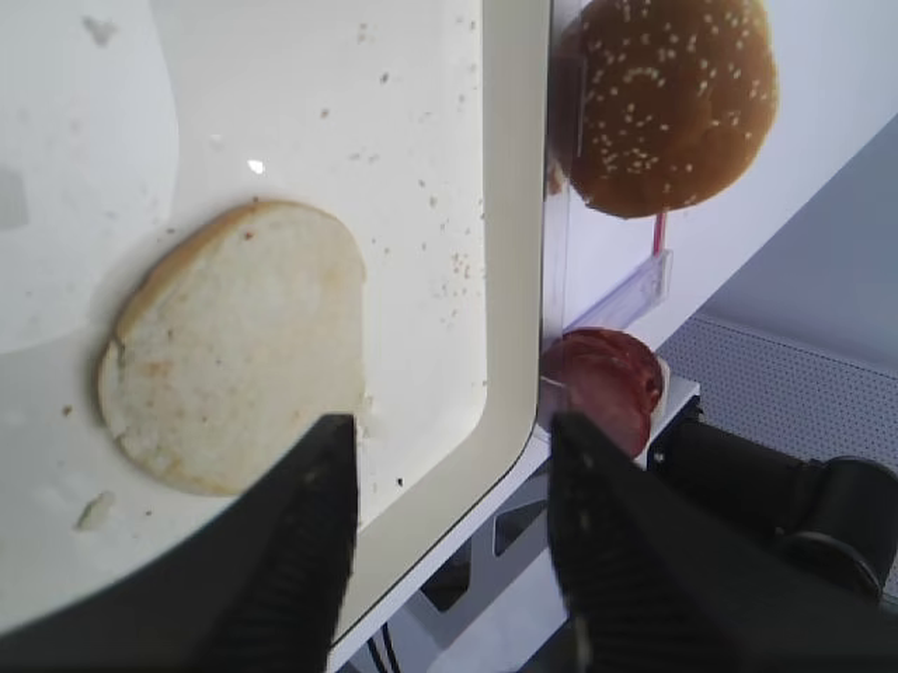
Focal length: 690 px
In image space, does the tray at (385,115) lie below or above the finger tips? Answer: In the frame, the tray at (385,115) is above the finger tips.
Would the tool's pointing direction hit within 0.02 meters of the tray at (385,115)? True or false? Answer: False
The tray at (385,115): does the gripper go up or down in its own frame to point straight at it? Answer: The gripper should go up.
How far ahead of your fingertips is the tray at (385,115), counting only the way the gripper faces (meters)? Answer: The tray at (385,115): 0.131 meters.
